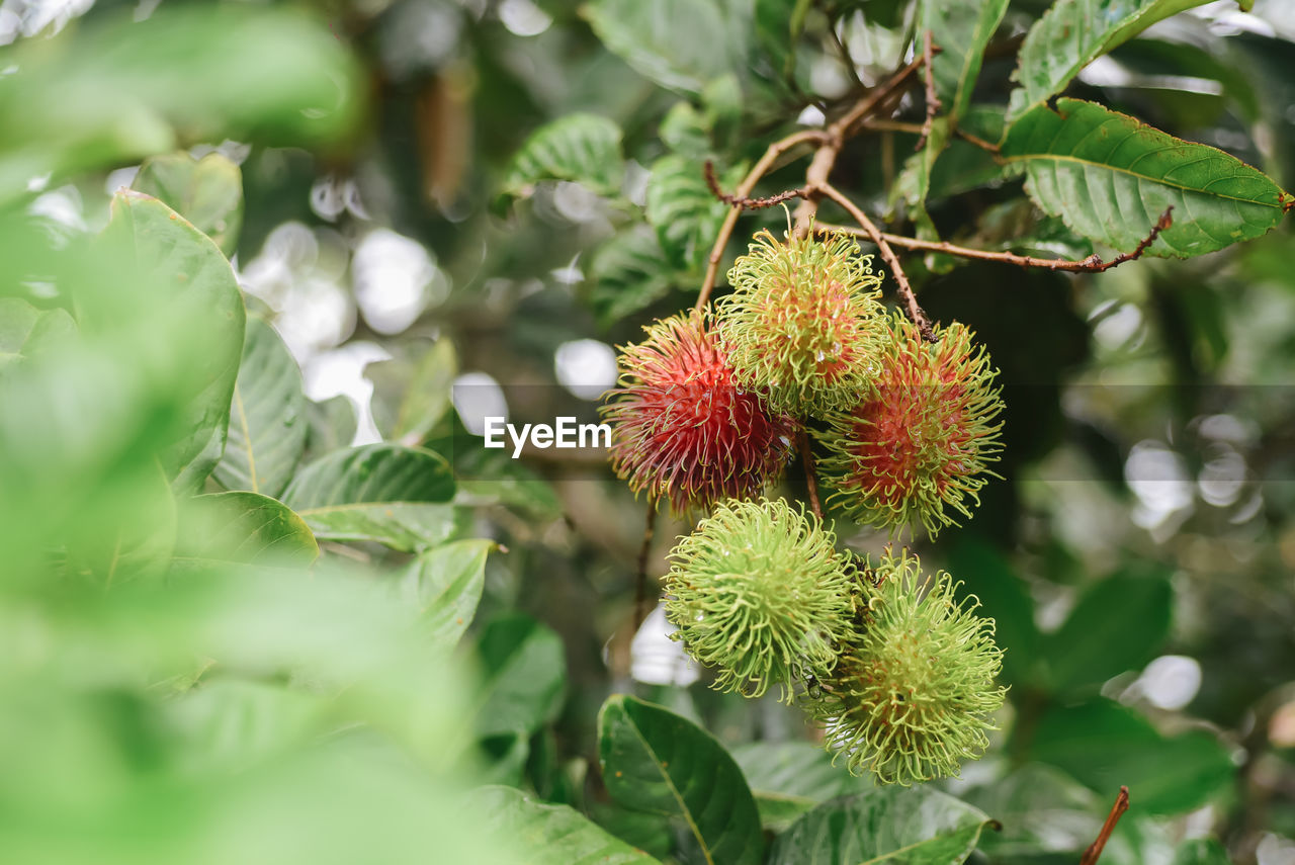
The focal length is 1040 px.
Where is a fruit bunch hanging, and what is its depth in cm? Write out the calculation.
Position in the image: (872, 468)
Edges: (752, 244), (907, 784)
Apparent size = √((907 - 752)² + (784 - 244)²) = 562 px
Physical size ≈ 15.2 cm
Depth = focal length · physical size / apparent size = 1040 · 15.2 / 562 = 28.1 cm
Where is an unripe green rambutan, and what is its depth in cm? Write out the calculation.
Position in the image: (911, 680)
Edges: (895, 781), (916, 558)
Apparent size = √((916 - 895)² + (781 - 558)²) = 224 px
Physical size ≈ 5.9 cm
Depth = focal length · physical size / apparent size = 1040 · 5.9 / 224 = 27.4 cm
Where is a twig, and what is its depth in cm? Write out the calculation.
Position in the image: (1013, 258)
Edges: (818, 230), (1142, 253)
Apparent size = √((1142 - 818)² + (253 - 230)²) = 325 px
Physical size ≈ 8.3 cm
Depth = focal length · physical size / apparent size = 1040 · 8.3 / 325 = 26.6 cm
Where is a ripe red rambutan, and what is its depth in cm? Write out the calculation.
Position in the image: (917, 433)
Edges: (873, 523), (963, 327)
Apparent size = √((963 - 873)² + (523 - 327)²) = 216 px
Physical size ≈ 5.9 cm
Depth = focal length · physical size / apparent size = 1040 · 5.9 / 216 = 28.4 cm
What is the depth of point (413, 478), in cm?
34.6
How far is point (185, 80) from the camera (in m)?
0.157
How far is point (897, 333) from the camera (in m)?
0.286
